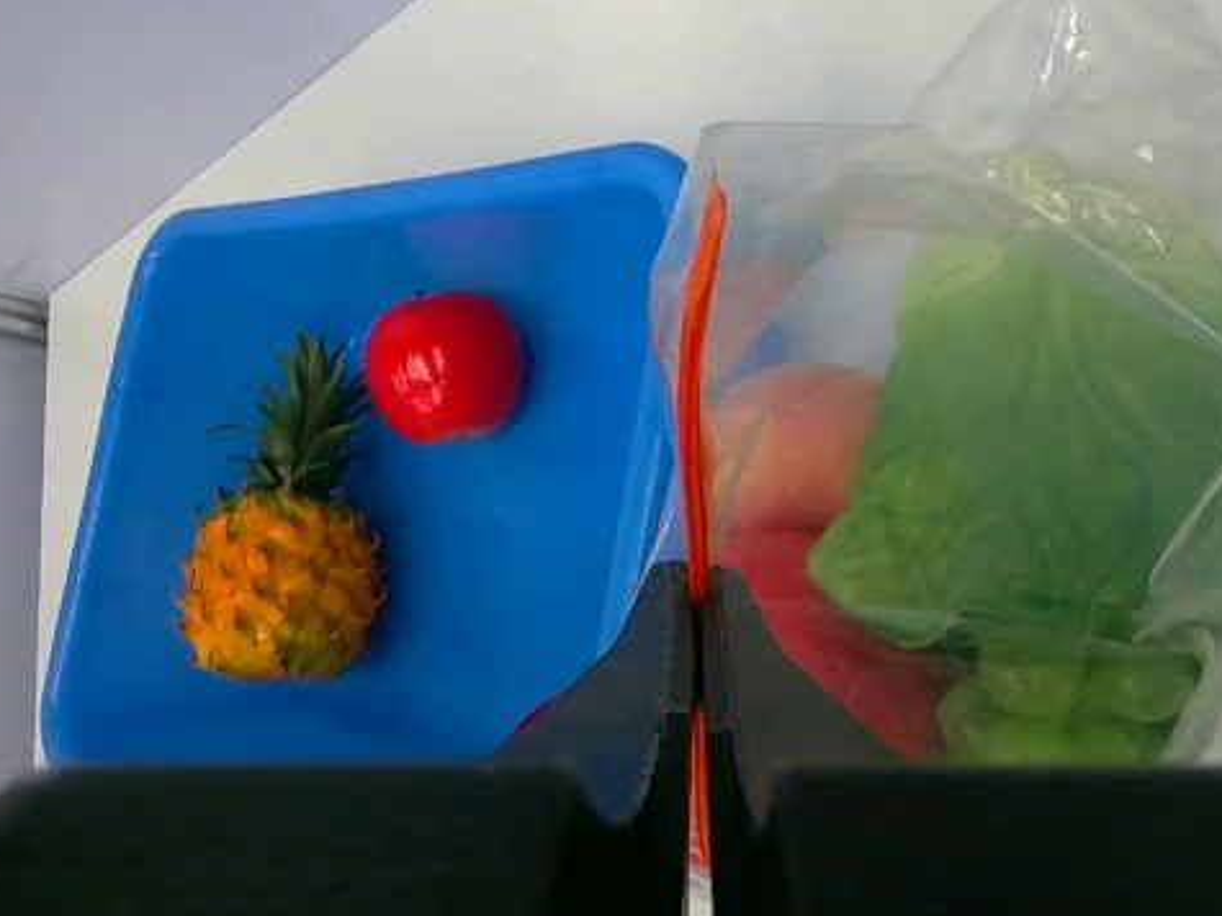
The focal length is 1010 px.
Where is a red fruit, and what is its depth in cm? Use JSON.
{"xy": [446, 353], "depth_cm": 49.1}
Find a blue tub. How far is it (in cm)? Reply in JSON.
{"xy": [520, 528], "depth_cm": 53.2}
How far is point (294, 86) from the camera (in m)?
0.725
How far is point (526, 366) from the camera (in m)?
0.543
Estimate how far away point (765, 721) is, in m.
0.088
